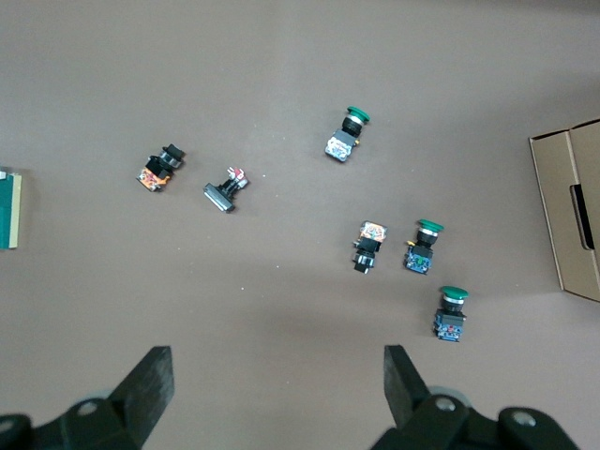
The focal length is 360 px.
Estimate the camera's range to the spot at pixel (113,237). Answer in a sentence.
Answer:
I'd say 0.589 m.
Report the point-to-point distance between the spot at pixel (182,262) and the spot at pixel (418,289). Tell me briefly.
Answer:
About 0.378 m, straight-line.
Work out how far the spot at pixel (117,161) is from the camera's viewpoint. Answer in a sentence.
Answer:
It's roughly 0.581 m from the lens.
